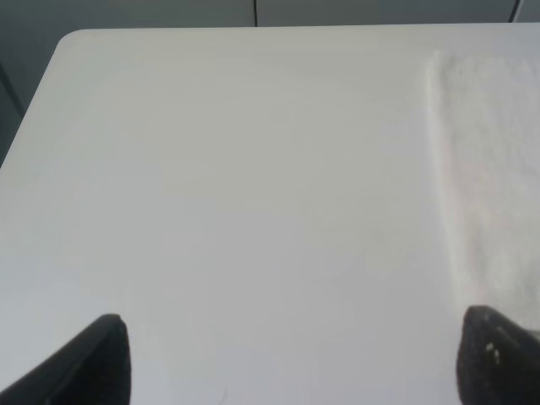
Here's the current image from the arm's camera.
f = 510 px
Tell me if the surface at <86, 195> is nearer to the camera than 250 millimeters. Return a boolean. False
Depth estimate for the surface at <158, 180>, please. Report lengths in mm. 500 millimeters.
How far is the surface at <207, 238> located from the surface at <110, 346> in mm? 348 millimeters.
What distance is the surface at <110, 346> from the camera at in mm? 109 millimeters.
